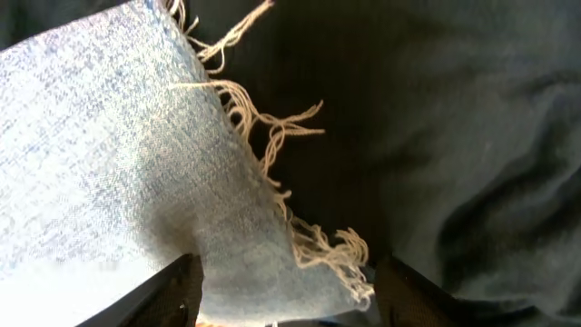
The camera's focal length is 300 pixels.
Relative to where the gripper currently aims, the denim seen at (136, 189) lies forty-nine millimetres left and twenty-four millimetres up.
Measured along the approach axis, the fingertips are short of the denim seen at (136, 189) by ten millimetres.
